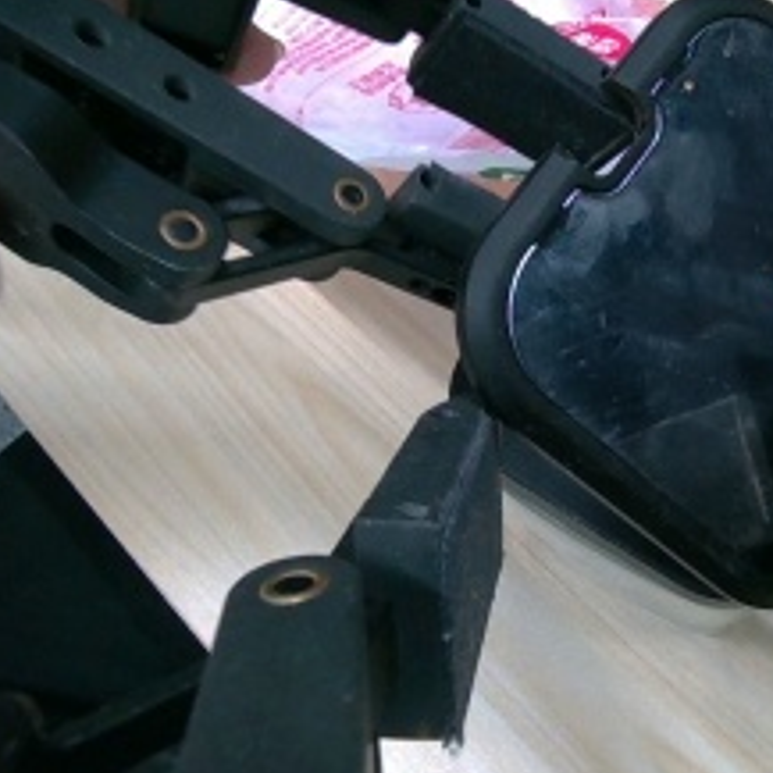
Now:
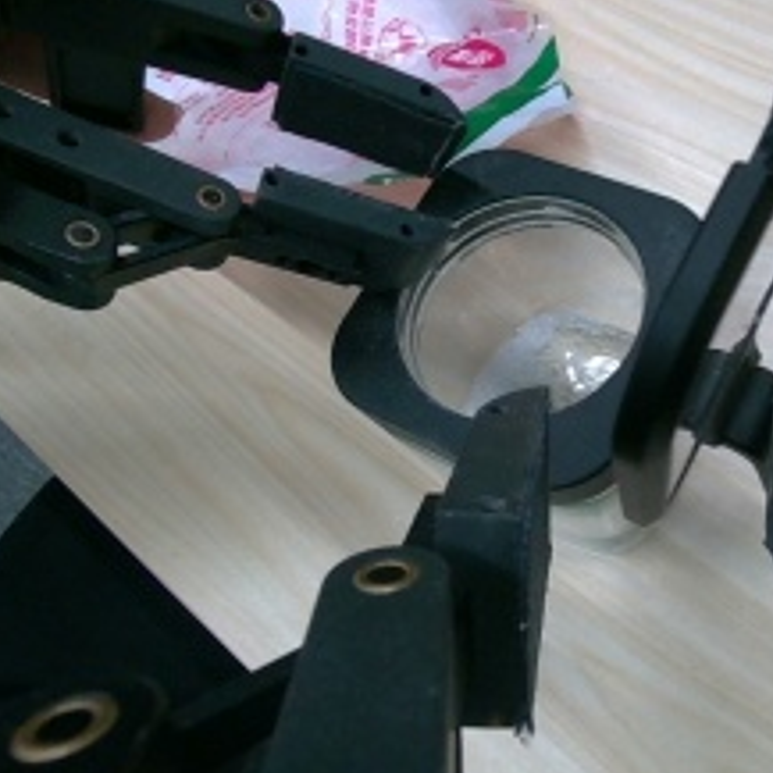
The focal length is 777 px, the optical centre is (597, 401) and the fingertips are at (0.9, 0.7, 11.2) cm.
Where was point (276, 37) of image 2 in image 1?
out of view
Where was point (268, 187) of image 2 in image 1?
[423, 189]
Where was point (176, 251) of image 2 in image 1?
[293, 261]
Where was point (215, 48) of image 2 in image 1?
out of view
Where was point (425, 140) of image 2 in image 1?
[589, 135]
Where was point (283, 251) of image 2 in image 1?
[419, 273]
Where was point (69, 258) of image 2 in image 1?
[161, 261]
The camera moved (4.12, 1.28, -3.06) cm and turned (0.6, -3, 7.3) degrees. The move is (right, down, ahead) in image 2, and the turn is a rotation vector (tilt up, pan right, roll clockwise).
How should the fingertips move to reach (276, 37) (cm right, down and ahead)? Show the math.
Same point in image 1: out of view, so can't triangulate
Depth ~ 16.2 cm
Right of the camera ~ -6.8 cm
Down from the camera ~ -7.7 cm
From the fingertips = (right, down, depth) - fingertips = (-6.8, -7.7, 16.2) - (0.9, 0.7, 11.2) = (-7.7, -8.4, 5.0) cm
Between the fingers? no
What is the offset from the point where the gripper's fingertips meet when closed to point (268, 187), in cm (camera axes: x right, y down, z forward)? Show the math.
Same point in image 1: (423, 189)
Lens distortion: small
Corrected for the turn = (423, 189) rotated by (-0.6, 3, -7.3) degrees = (441, 221)
Disparity in x = 441 - 268 = 173 px
Pixels from centre = 441 - 597 = -156 px
Depth = (focal length * move right - pixels from centre * move ahead) / disparity = (777 * 4.12 - (-156) * (-3.06)) / 173 = (3201.24 - 477.36) / 173 = 2723.88 / 173 = 15.7 cm
Right of the camera = (x - centre x) * depth / focal length = (268 - 597) * 15.7 / 777 = -6.6 cm
Down from the camera = (y - centre y) * depth / focal length = (187 - 401) * 15.7 / 777 = -4.3 cm
From the fingertips = (right, down, depth) - fingertips = (-6.6, -4.3, 15.7) - (0.9, 0.7, 11.2) = (-7.5, -5.0, 4.5) cm
Between the fingers? no
